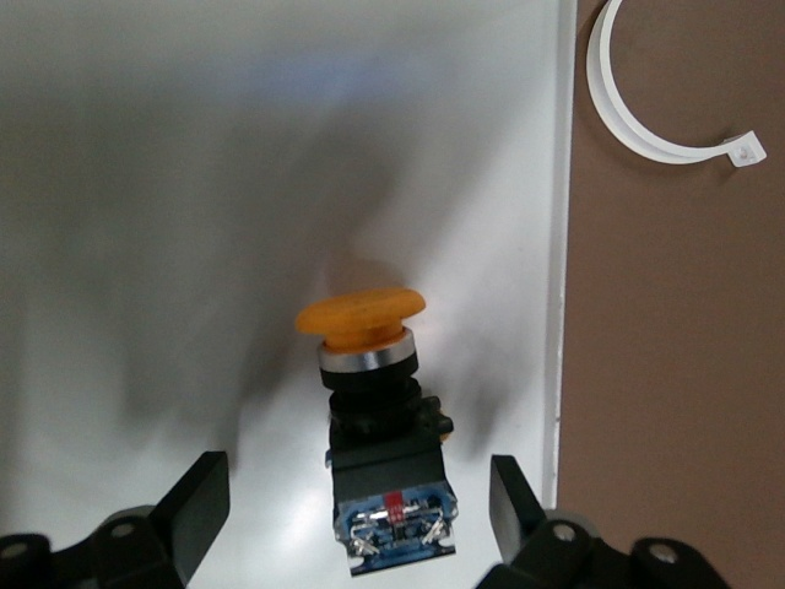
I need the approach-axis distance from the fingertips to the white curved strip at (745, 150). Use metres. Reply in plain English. Only counting the approach direction, the white curved strip at (745, 150) is forward of the fingertip plane by 0.232 metres.
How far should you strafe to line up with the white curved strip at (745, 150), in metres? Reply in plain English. To line the gripper up with the white curved strip at (745, 150), it needs to move 0.295 metres to the right.
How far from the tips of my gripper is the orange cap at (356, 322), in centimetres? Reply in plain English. Right now, the orange cap at (356, 322) is 6.1 centimetres from the gripper tips.
